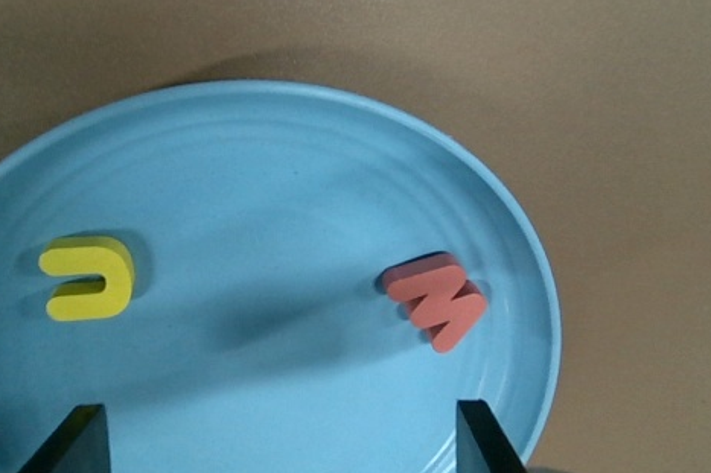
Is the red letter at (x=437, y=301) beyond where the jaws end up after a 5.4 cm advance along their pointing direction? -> No
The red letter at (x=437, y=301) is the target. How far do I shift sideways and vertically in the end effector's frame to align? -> 5 cm to the right and 2 cm up
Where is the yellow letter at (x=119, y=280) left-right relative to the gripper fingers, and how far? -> 5 cm to the left
